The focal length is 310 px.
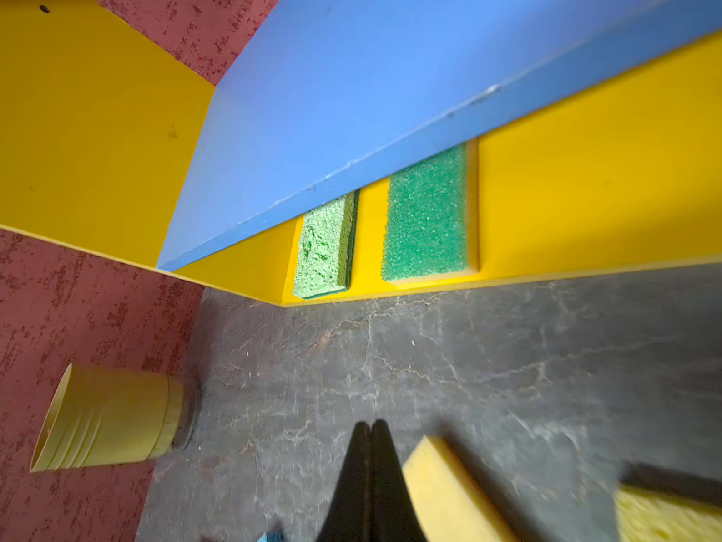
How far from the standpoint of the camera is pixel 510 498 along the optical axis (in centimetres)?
16.5

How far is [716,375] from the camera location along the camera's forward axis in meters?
0.128

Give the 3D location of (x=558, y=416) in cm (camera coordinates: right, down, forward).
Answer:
(10.4, 7.1, 16.1)

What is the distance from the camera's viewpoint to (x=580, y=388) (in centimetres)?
15.8

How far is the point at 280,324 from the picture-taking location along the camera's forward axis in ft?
1.238

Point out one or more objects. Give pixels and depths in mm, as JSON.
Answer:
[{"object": "yellow cup", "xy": [108, 418], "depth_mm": 384}, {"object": "tan sponge", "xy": [446, 490], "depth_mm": 169}]

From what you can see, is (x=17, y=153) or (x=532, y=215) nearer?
(x=532, y=215)

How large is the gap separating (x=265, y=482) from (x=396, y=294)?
0.744 ft

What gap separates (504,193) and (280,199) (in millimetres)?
150

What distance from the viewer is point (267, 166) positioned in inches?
6.22

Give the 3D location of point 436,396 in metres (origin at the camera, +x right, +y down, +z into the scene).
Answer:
(0.052, 0.081, 0.211)

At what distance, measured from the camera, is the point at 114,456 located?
0.398m

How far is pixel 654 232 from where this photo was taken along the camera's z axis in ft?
0.475

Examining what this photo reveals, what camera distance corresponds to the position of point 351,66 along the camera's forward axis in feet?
0.410

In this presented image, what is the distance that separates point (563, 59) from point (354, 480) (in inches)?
3.85

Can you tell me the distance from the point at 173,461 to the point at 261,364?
248 millimetres

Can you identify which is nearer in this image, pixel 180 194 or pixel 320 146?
pixel 320 146

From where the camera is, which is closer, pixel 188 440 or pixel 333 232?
pixel 333 232
